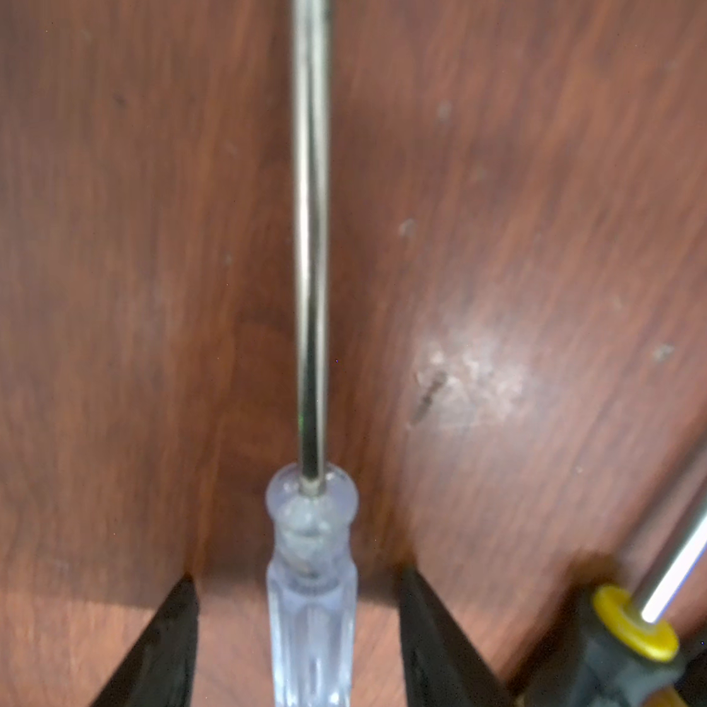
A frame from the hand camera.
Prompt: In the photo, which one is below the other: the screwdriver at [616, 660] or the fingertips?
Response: the screwdriver at [616, 660]

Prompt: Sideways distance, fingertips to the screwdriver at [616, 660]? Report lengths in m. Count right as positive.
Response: +0.065

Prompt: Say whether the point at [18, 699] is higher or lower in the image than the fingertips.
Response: lower

